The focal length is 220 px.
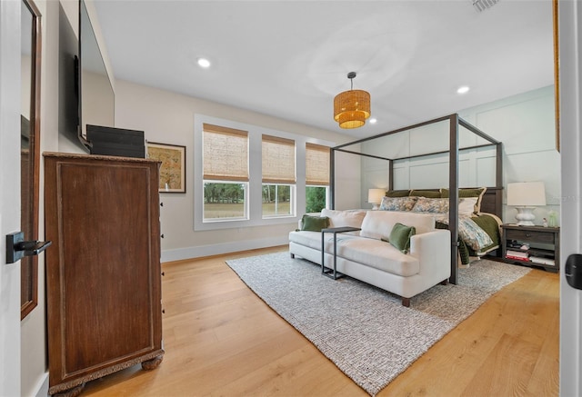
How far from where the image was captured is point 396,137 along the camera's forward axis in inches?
209

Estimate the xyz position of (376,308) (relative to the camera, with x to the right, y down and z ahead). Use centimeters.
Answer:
(79, 101, 198)

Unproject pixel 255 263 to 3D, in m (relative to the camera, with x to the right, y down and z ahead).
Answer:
(-0.55, 0.99, 3.33)

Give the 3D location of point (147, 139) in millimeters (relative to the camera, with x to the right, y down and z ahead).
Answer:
(-2160, -891, 3264)

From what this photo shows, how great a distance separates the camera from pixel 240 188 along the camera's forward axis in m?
4.18

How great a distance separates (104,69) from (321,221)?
3.10 meters

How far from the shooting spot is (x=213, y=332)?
5.54 feet

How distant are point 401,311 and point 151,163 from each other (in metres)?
2.31

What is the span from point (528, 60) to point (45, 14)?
4.51 meters

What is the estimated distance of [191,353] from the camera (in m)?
1.46

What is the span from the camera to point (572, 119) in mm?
405

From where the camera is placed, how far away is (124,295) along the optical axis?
125 centimetres

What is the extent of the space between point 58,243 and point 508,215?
5.47 m

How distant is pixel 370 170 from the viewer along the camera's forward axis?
19.4 feet

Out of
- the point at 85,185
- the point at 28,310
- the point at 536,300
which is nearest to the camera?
the point at 28,310

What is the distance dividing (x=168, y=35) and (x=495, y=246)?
17.0 feet

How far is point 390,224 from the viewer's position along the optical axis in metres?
2.70

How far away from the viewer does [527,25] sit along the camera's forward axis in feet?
6.91

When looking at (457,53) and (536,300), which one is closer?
(536,300)

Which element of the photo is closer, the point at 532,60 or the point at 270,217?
the point at 532,60

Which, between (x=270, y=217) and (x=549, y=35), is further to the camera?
(x=270, y=217)

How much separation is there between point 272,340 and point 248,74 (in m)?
3.10

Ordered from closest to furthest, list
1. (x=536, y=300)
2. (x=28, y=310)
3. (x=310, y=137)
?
(x=28, y=310), (x=536, y=300), (x=310, y=137)
